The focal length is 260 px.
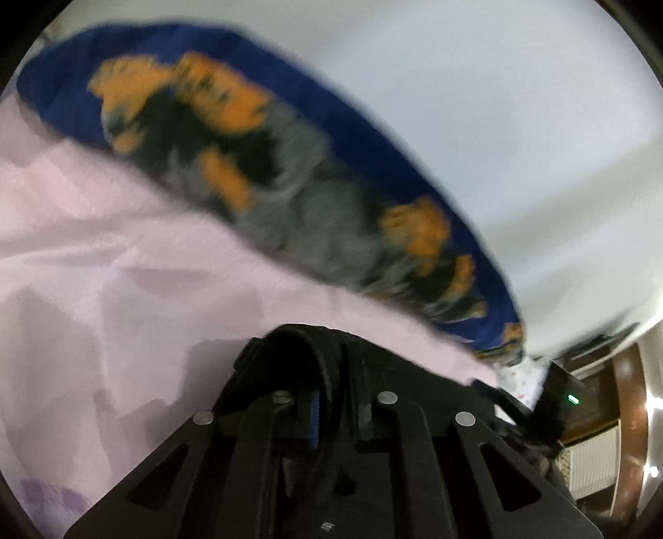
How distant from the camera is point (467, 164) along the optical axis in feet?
0.94

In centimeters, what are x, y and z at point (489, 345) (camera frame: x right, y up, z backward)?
(28.6, -11.8, -39.0)

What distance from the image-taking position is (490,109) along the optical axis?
0.22 m

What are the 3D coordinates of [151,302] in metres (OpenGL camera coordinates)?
(-0.089, -0.011, -0.102)

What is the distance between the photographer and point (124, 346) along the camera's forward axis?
0.08m

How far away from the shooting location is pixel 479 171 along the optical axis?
0.957ft

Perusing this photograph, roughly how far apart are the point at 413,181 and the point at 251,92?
13.4 cm

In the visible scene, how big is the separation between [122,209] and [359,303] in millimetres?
203

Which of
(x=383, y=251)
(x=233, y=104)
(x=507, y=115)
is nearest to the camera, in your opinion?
(x=233, y=104)

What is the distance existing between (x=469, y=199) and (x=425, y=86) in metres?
0.19

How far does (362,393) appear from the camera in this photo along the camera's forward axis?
3.19 inches

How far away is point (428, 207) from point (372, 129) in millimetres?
79

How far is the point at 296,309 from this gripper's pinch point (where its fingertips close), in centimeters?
5.6

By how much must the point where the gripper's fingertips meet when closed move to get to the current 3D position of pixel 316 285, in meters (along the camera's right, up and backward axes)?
(-0.013, 0.031, -0.069)

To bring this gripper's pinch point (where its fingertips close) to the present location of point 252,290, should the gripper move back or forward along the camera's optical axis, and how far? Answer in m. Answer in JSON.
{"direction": "forward", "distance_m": 0.024}

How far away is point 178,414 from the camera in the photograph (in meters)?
0.09

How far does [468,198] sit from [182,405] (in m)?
0.41

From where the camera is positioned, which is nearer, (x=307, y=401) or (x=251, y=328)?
(x=307, y=401)

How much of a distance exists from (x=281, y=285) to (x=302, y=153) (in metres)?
0.09

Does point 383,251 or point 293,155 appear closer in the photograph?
point 293,155

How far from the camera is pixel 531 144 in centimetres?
23.9

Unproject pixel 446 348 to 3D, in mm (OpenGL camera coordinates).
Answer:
(181, -108, -366)

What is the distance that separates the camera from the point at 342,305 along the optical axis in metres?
0.22

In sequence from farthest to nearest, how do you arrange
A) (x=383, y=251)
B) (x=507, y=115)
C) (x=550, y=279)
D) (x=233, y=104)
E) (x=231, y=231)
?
(x=550, y=279), (x=507, y=115), (x=383, y=251), (x=231, y=231), (x=233, y=104)

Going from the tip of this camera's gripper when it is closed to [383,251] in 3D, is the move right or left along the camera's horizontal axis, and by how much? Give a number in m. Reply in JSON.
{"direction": "right", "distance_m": 0.039}

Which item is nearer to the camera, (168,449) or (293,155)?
(168,449)

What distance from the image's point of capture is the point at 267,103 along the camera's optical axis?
11.9cm
